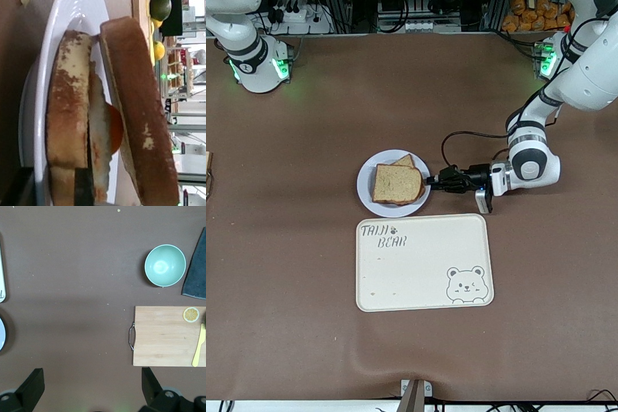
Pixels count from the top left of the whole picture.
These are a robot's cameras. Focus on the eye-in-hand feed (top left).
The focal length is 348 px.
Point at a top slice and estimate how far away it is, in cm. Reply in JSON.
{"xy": [141, 119], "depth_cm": 16.4}
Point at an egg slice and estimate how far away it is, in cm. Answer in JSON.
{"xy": [98, 132], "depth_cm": 18.6}
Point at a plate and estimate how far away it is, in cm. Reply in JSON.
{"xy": [82, 2], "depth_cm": 24.9}
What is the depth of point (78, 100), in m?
0.17
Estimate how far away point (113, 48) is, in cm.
17.8
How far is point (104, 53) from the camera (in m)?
0.19
